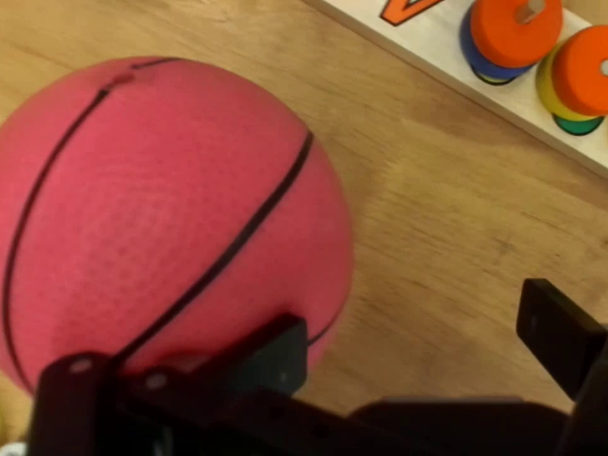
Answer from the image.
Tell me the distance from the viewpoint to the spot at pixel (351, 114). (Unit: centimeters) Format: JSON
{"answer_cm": 21.7}
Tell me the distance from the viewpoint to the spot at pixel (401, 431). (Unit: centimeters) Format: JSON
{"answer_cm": 7.6}
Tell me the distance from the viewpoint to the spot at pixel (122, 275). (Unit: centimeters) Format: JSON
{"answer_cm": 10.5}
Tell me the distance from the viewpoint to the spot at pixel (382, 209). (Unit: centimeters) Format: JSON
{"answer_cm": 22.0}
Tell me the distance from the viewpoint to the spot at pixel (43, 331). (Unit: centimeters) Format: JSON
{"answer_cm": 10.8}
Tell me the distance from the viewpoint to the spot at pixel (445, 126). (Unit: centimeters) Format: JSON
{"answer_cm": 22.1}
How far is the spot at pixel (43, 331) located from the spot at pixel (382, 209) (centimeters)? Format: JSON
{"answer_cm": 15.2}
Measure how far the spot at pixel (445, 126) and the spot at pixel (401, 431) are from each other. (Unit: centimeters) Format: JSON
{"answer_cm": 17.4}
